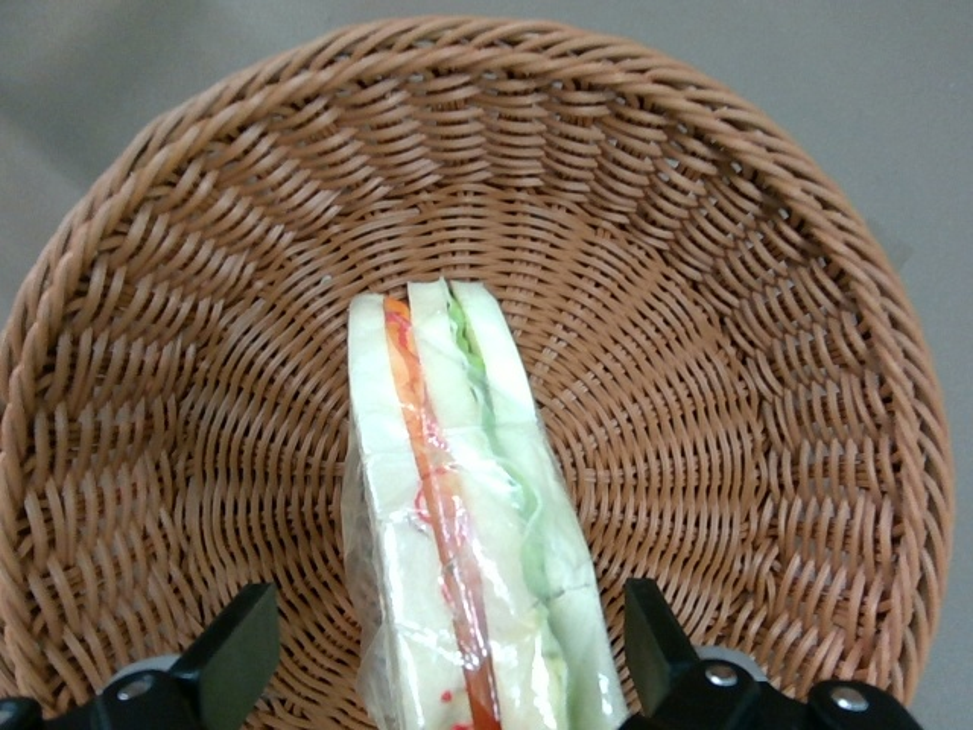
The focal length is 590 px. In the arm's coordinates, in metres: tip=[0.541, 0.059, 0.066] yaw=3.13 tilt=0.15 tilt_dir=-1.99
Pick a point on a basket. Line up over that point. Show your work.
Basket: at (710, 318)
Spot straight below the gripper: (447, 562)
Gap right in the picture ≈ 0.100 m
Gap up in the picture ≈ 0.070 m
Picture right, in the arm's axes = (cos(yaw), sin(yaw)) = (cos(3.13), sin(3.13)) = (-1.000, 0.012)
Picture up, in the arm's axes = (-sin(yaw), cos(yaw)) = (-0.012, -1.000)
Move = gap right · picture right + gap up · picture up = 0.100 · (-1.000, 0.012) + 0.070 · (-0.012, -1.000) = (-0.101, -0.069) m
Goal = tip + move = (0.541, 0.059) + (-0.101, -0.069) = (0.440, -0.010) m
Length of the move = √((-0.101)² + (-0.069)²) = 0.122 m
Lined up already (within 0.02 m)? 0.122 ≥ 0.02, so no
